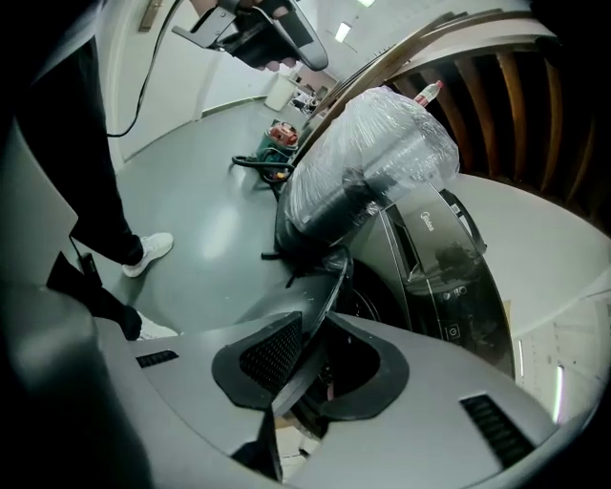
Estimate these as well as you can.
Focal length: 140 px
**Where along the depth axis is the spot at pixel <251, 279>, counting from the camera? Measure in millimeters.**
It's about 770 millimeters away.

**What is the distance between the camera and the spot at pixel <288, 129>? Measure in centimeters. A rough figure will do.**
The spot at pixel <288, 129> sits about 103 centimeters away.

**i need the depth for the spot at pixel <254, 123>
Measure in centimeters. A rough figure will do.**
That's 162 centimeters.

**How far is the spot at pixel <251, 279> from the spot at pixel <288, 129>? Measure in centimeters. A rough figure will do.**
Around 121 centimeters, point to point.

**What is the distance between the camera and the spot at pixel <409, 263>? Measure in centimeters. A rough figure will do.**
The depth is 23 centimeters.

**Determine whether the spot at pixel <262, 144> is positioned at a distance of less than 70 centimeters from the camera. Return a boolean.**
False

